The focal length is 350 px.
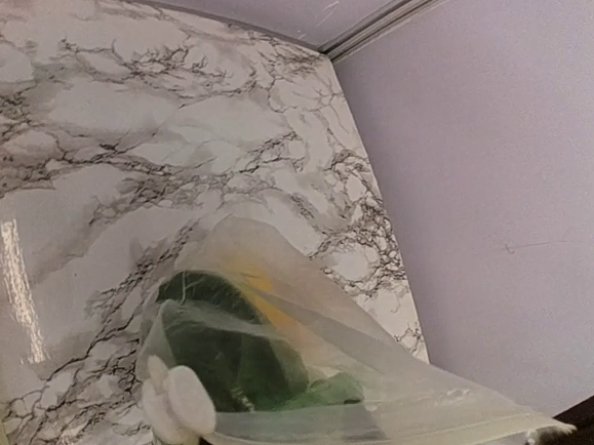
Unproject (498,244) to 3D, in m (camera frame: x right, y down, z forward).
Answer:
(0.322, 0.033, 0.491)

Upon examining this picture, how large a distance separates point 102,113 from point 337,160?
0.34 m

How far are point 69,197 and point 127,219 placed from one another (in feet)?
0.17

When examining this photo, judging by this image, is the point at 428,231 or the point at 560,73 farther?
the point at 428,231

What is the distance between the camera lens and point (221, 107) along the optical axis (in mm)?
369

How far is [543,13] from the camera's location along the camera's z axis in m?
0.38

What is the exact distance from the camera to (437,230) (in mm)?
556

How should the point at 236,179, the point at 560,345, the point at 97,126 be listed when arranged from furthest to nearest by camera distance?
the point at 560,345
the point at 236,179
the point at 97,126

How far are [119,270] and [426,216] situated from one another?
0.49 metres

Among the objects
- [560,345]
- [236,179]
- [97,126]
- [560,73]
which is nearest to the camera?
[97,126]

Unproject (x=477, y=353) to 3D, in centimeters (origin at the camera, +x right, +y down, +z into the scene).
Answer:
(32.2, 23.0, 52.9)

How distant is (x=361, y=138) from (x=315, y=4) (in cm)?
25.7

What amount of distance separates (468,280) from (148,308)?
1.622 feet

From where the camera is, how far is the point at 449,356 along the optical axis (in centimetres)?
56.1

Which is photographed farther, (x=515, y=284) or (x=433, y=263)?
(x=433, y=263)

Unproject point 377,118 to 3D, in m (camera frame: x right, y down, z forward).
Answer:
(0.145, -0.189, 0.598)

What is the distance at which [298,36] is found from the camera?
0.55 m

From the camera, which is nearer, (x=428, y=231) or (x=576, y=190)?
(x=576, y=190)

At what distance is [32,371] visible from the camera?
0.17 metres

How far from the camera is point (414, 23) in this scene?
52.1cm

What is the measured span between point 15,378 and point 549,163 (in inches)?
25.79

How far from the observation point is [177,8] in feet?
1.19

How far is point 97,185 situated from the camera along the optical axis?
0.25 m
